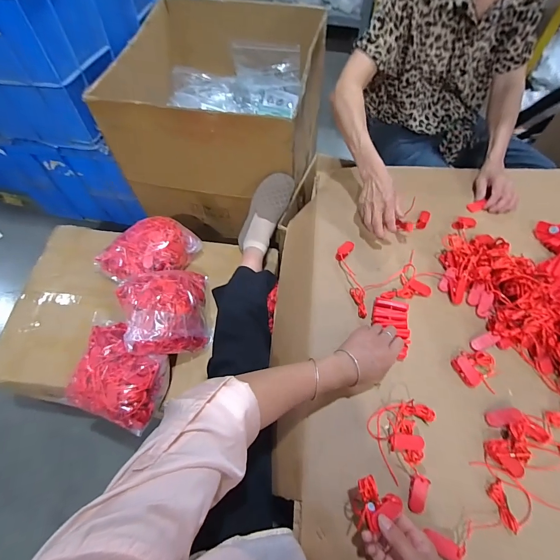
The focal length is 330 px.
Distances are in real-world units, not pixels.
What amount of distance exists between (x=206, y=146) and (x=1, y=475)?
42.03 inches

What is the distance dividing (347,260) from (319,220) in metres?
0.110

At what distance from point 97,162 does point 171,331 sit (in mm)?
674

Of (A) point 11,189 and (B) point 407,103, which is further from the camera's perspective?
(A) point 11,189

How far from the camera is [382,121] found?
0.900m

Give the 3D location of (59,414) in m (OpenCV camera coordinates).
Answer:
(-0.648, 0.396, 0.968)

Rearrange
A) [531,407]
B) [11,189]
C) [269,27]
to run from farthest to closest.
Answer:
[11,189] → [269,27] → [531,407]

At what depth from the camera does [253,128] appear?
34.01 inches

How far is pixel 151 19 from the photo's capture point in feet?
3.186

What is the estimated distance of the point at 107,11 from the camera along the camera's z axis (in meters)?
0.838

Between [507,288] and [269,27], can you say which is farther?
[269,27]

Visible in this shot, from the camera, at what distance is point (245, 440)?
367mm

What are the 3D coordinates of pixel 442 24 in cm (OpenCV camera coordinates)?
(34.2, -53.6, 69.4)

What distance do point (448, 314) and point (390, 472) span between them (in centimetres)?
29.8

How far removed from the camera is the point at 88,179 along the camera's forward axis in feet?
3.576

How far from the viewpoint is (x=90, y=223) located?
1330mm

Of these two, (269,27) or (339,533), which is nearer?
(339,533)

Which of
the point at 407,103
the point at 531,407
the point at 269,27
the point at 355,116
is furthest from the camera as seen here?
the point at 269,27

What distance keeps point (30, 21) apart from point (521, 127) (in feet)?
5.273

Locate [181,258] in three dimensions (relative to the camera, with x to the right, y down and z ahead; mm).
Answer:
(-257, -57, 864)

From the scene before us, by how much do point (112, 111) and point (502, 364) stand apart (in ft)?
3.290

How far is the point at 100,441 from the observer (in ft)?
3.156

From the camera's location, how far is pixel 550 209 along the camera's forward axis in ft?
2.426
